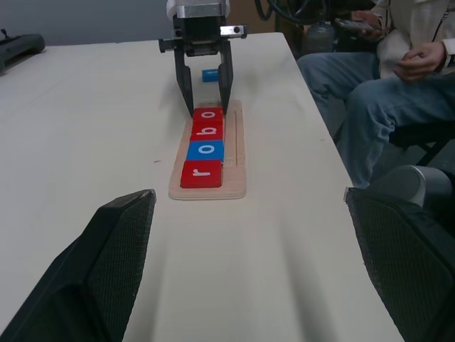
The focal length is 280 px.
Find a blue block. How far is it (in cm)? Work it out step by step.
Location: (210, 149)
Edges: (188, 149), (223, 150)
Size in the image = √((223 - 188)² + (150 - 149)²) = 35 px
Physical size ≈ 3.4 cm
Distance from the camera = focal length × physical size / size in the image = 280 × 3.4 / 35 = 27.2 cm
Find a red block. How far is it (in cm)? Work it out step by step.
Location: (201, 174)
Edges: (182, 174), (222, 174)
Size in the image = 222 - 182 = 40 px
Physical size ≈ 3.3 cm
Distance from the camera = focal length × physical size / size in the image = 280 × 3.3 / 40 = 23.1 cm
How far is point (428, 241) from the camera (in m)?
0.06
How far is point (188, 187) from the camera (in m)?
0.23
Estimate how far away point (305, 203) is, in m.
0.21
